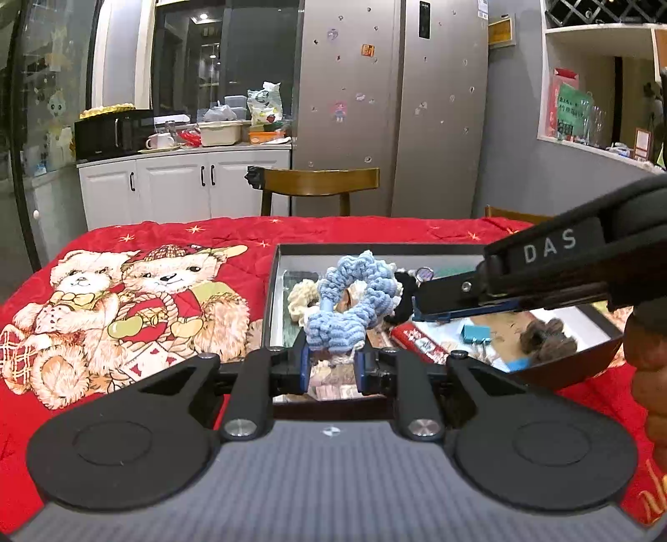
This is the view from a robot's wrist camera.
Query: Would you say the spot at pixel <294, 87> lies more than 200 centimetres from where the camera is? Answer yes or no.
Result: no
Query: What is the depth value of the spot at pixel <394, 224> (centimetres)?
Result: 55.8 centimetres
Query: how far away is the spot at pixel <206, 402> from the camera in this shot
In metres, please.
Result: 0.078 metres
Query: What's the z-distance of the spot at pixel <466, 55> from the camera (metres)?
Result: 1.177 metres
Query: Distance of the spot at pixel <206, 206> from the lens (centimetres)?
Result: 166.2 centimetres
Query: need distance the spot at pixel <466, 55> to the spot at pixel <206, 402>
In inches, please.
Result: 65.6 inches
